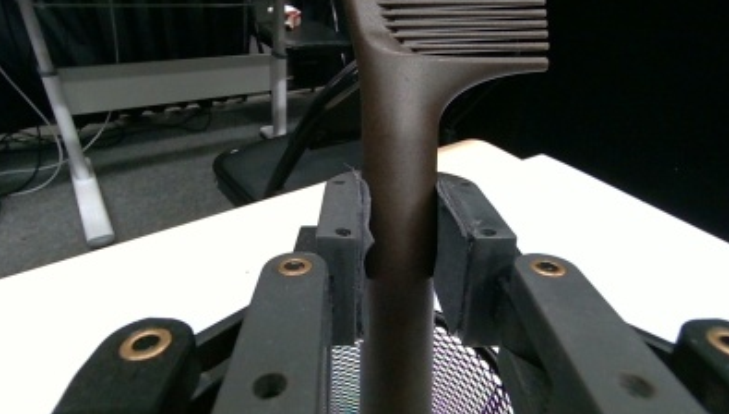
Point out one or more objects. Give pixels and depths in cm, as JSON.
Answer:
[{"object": "comb", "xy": [399, 152], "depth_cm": 9.6}]

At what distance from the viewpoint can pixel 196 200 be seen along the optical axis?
1.420 metres

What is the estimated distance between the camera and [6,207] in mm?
1279

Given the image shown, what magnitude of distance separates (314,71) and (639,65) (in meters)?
1.684

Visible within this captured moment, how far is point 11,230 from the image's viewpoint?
3.954 ft

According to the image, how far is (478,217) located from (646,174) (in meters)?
1.009

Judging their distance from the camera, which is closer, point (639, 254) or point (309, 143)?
point (639, 254)

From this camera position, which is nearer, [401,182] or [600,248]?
[401,182]

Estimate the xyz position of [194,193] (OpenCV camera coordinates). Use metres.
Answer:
(-0.614, -0.050, 1.457)

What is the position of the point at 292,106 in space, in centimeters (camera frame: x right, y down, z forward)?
(-37.4, -52.3, 209.2)

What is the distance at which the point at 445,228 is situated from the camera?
0.305ft

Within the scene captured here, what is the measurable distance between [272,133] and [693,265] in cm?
164.8

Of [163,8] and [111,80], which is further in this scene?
[163,8]

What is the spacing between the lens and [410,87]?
9.4 centimetres

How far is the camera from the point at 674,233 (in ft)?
1.269

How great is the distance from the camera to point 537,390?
0.066 meters

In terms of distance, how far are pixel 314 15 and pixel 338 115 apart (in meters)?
1.805

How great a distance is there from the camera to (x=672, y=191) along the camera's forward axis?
854mm
